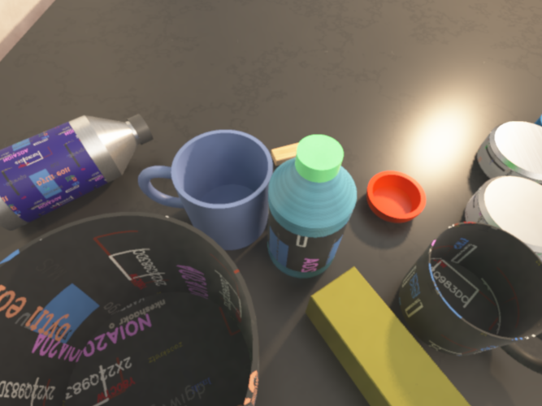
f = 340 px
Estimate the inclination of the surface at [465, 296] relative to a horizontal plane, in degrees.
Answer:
0
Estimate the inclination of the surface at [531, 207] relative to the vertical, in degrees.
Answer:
90
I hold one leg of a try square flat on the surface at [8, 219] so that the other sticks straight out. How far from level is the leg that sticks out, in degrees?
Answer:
1
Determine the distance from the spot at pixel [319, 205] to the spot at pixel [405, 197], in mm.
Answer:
172
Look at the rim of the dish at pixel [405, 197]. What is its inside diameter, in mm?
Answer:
49
